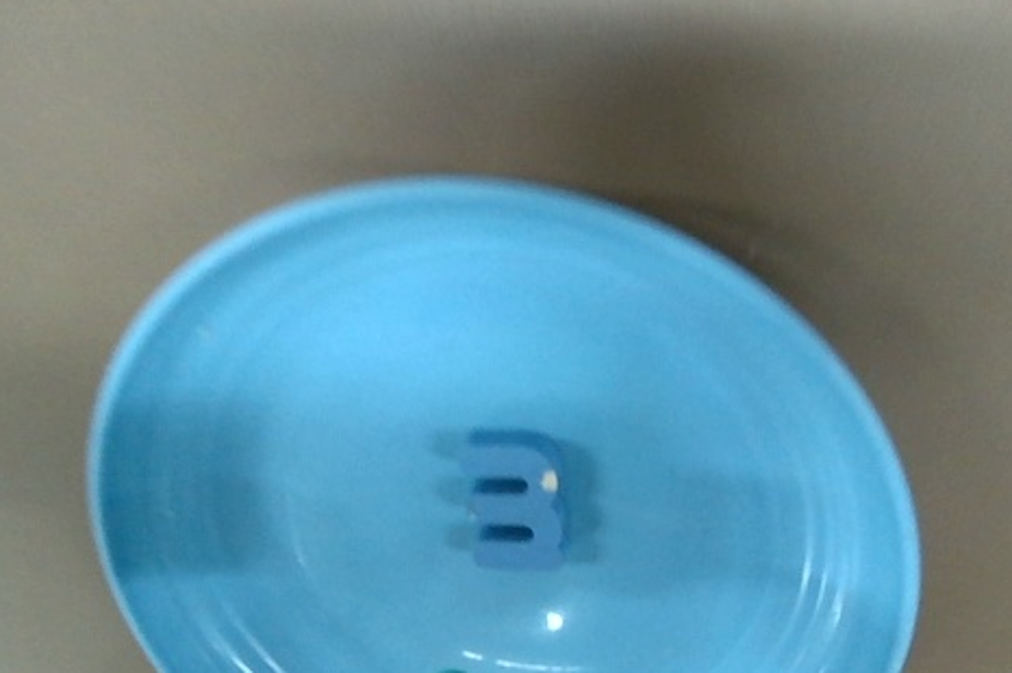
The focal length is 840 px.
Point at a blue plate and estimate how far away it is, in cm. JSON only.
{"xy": [279, 467], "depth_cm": 21.5}
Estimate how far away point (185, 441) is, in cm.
20.7
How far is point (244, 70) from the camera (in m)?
0.176
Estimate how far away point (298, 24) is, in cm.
17.0
